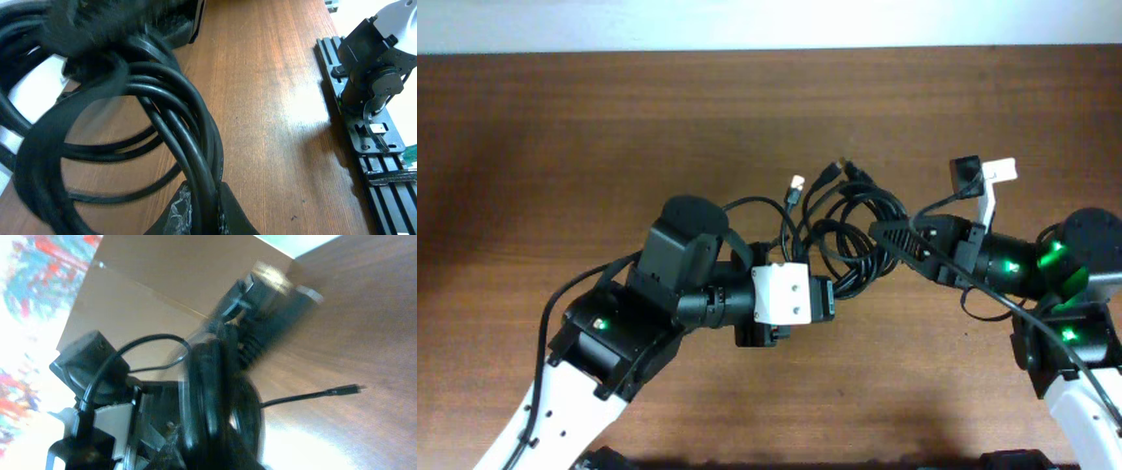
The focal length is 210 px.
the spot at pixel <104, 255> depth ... 848 mm
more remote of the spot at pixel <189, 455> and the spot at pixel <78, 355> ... the spot at pixel <78, 355>
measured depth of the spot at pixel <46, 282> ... 2131 mm
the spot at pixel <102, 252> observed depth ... 845 mm
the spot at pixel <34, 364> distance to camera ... 2226 mm
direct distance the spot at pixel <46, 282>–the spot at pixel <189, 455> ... 2732 mm
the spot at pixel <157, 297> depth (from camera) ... 891 mm
